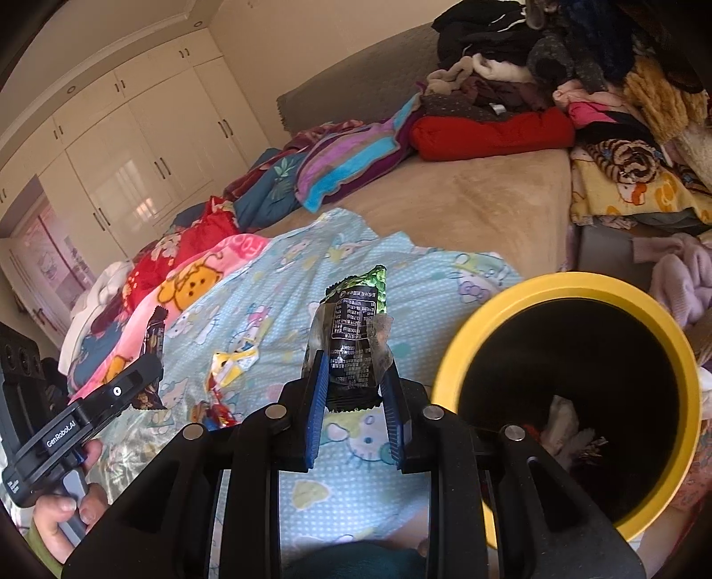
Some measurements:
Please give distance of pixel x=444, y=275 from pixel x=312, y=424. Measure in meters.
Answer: 0.295
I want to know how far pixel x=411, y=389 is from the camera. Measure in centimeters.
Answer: 9.3
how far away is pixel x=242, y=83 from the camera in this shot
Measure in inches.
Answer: 85.2
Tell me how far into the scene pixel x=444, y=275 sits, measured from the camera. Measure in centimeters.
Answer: 33.6
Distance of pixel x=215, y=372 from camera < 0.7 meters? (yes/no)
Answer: Yes
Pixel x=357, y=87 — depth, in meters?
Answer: 1.361
